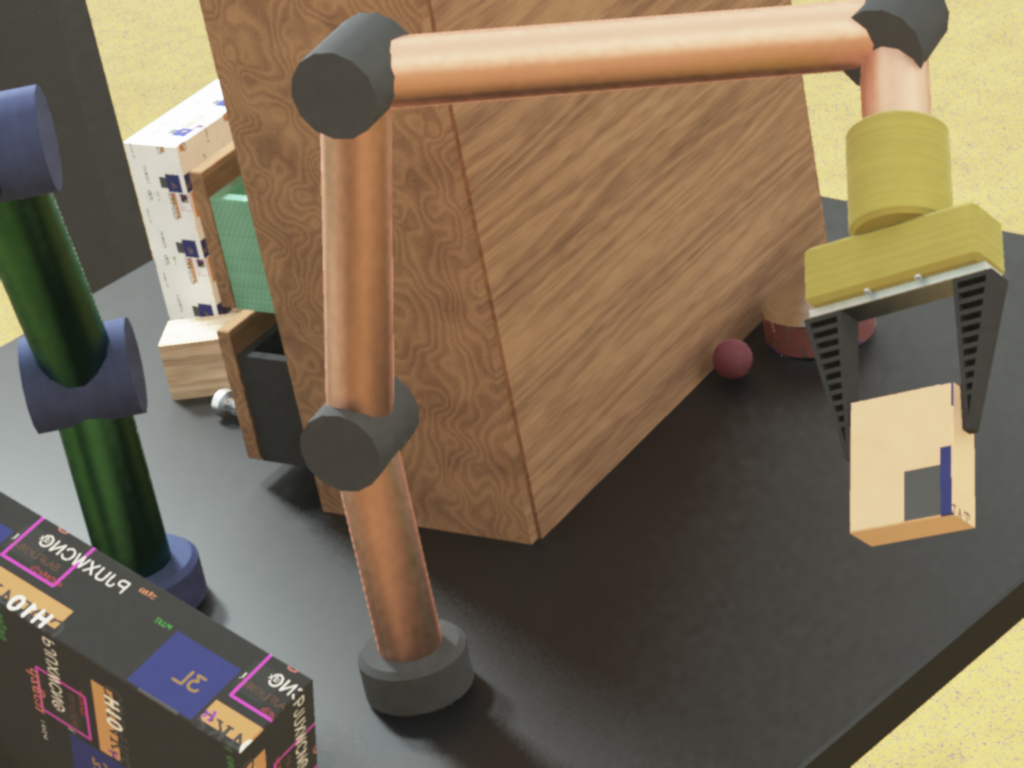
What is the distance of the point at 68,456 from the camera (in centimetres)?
210.4

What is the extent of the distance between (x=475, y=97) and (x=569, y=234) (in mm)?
353

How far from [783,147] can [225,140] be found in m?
0.446

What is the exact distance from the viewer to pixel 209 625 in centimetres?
147.6

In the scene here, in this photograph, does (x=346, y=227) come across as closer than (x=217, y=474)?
Yes

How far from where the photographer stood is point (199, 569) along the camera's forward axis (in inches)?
84.83

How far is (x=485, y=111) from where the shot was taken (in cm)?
203.7

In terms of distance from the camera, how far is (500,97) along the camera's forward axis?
5.925 ft

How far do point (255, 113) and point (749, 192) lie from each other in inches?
17.57

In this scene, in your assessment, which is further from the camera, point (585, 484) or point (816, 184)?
point (816, 184)

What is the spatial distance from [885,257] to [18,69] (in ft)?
7.549

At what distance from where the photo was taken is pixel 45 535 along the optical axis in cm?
151.4

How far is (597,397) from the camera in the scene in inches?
86.46

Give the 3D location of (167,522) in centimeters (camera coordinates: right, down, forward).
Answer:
(-25.7, 10.3, 227.7)

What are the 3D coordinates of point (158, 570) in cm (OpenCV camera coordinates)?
(-24.8, 13.1, 214.0)

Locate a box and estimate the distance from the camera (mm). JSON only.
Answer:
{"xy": [910, 466], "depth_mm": 1745}

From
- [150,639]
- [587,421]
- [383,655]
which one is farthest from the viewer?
[587,421]

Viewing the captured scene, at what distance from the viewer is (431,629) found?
1.974 m
